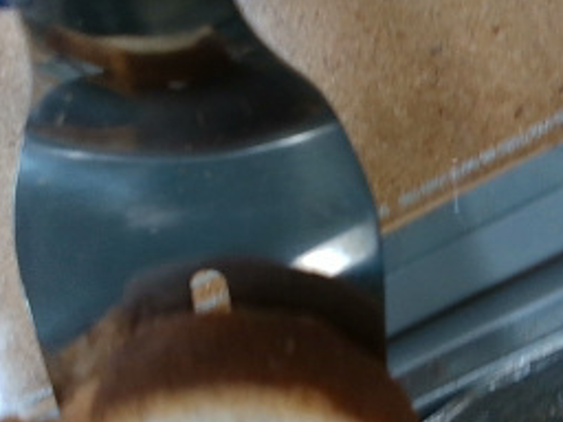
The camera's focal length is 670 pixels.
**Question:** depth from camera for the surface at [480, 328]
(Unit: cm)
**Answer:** Around 15.7 cm.

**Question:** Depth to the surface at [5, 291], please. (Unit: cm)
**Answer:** Depth: 25.0 cm.

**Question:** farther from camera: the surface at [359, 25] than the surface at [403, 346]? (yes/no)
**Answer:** Yes

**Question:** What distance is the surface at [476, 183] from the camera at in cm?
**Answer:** Looks like 16.4 cm.

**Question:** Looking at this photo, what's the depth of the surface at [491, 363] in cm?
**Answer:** It's roughly 15.6 cm from the lens.

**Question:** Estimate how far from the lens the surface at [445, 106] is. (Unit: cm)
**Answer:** Its depth is about 22.3 cm.

